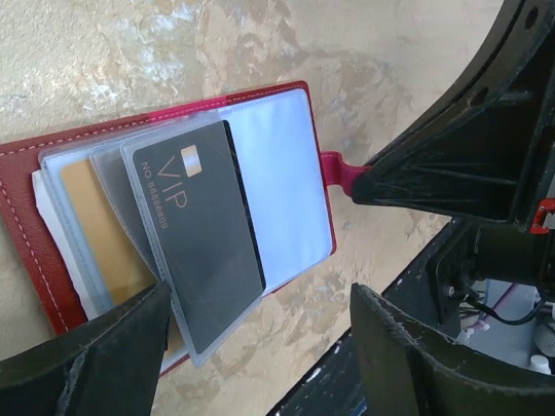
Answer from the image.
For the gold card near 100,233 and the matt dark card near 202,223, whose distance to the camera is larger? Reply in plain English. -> Of the gold card near 100,233 and the matt dark card near 202,223, the more remote from the camera is the matt dark card.
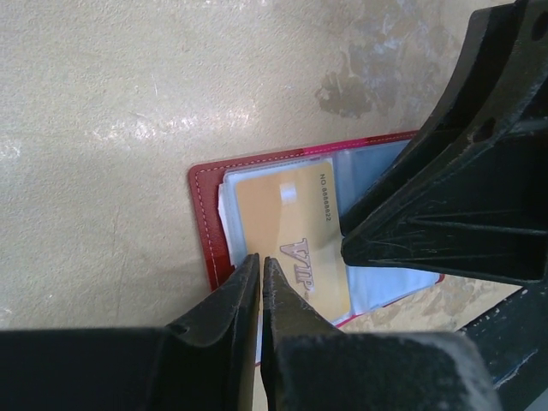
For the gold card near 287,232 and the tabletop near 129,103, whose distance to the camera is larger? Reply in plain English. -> Of the gold card near 287,232 and the tabletop near 129,103, the more remote from the camera is the gold card.
